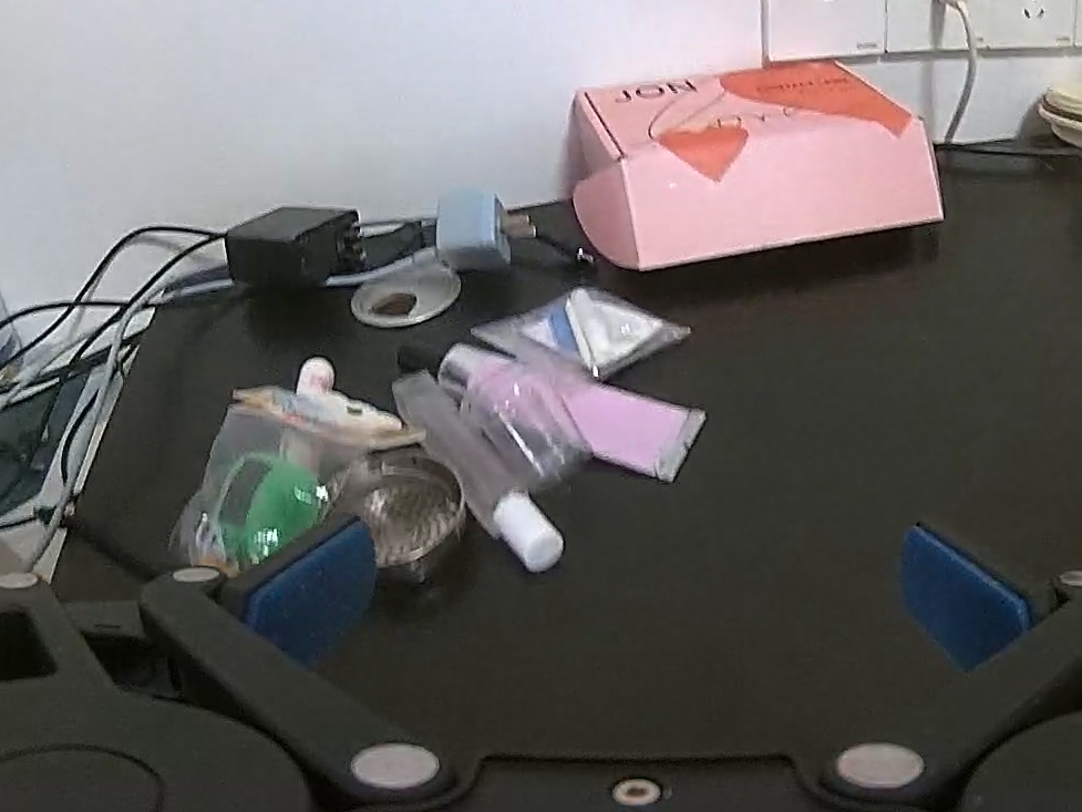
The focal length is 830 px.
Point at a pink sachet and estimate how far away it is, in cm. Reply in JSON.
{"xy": [626, 425], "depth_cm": 31.6}
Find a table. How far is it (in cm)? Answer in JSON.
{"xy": [858, 406], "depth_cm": 32.6}
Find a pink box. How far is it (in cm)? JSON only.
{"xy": [753, 178], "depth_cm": 40.6}
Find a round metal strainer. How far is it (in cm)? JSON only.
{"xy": [412, 505], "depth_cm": 27.4}
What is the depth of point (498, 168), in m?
0.503
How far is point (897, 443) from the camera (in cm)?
30.5
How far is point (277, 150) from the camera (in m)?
0.463
